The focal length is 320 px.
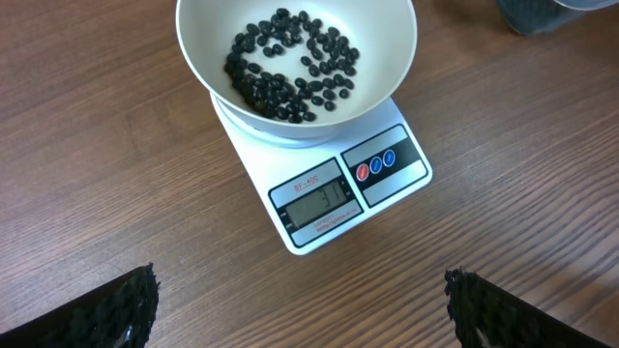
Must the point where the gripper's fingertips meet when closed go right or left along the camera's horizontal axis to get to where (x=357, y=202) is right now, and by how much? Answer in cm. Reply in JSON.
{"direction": "right", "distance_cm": 4.2}

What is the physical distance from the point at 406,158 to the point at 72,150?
0.304m

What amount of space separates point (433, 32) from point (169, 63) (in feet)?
0.938

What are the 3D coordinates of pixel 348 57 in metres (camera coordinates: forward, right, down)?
(0.282, 0.034, -0.106)

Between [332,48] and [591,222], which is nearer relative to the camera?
[332,48]

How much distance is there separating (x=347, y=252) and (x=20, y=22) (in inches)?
15.21

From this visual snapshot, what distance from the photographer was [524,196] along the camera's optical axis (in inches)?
12.33

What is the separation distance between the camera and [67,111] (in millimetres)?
289

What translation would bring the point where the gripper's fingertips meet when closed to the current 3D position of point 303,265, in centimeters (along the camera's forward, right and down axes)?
(18.1, -0.6, 4.6)

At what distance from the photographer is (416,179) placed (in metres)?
0.288

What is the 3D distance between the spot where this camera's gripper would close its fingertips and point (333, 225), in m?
0.176

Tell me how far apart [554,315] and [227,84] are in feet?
1.182

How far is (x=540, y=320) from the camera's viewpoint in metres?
0.065

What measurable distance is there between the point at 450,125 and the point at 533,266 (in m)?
0.157

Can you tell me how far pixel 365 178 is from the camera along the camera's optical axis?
281mm

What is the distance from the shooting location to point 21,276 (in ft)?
0.827

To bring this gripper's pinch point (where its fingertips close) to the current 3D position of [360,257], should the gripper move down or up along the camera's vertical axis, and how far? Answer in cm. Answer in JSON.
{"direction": "down", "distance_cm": 4.1}

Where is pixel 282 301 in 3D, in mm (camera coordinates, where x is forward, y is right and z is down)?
(268, -24, 108)

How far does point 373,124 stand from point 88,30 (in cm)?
29.8

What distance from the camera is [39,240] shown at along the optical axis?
0.260 m

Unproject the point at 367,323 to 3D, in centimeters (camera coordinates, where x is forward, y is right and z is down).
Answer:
(27.0, 4.9, 12.8)

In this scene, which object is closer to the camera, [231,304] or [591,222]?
[231,304]

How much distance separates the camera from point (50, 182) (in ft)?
0.893

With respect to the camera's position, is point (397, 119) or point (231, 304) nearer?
point (231, 304)

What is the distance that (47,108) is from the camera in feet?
0.943
